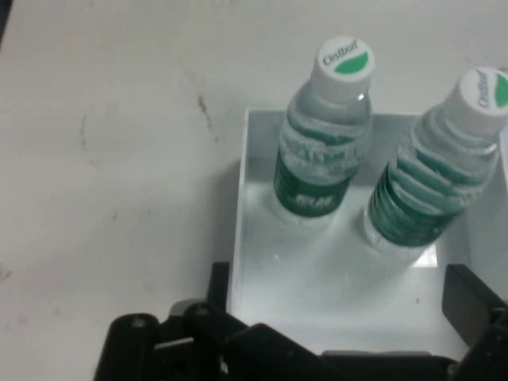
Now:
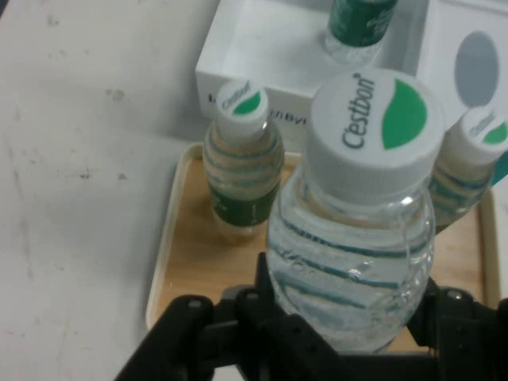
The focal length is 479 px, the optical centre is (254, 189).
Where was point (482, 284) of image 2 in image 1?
out of view
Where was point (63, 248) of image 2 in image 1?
out of view
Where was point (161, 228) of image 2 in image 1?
out of view
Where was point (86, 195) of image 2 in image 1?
out of view
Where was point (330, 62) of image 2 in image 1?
[379, 257]
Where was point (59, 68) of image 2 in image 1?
[25, 345]
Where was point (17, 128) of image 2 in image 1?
out of view
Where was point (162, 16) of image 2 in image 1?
[149, 234]
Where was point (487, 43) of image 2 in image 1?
out of view
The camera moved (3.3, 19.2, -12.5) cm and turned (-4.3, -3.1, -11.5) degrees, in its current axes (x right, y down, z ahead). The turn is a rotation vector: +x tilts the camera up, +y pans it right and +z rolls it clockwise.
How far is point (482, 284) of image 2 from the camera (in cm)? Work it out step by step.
Match in image 1: out of view, so can't triangulate
Depth by eye ≈ 44.9 cm
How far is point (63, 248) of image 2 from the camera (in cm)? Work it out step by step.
Match in image 1: out of view, so can't triangulate
Depth by eye ≈ 45.4 cm
